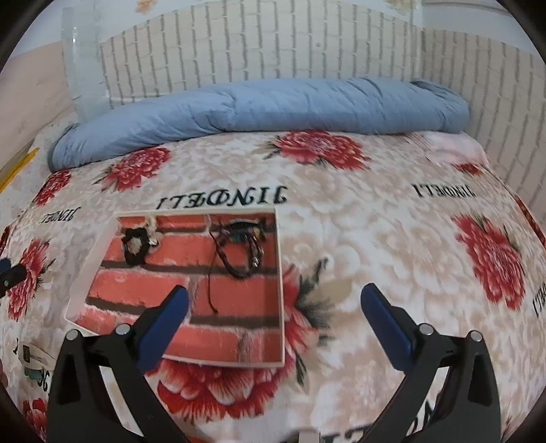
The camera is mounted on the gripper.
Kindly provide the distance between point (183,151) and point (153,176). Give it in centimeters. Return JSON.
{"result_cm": 13.6}
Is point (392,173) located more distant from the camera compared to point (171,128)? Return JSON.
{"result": false}
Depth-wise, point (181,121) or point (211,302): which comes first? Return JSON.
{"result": "point (211,302)"}
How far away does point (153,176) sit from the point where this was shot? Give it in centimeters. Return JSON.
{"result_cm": 49.2}
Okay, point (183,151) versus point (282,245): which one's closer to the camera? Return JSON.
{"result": "point (282,245)"}
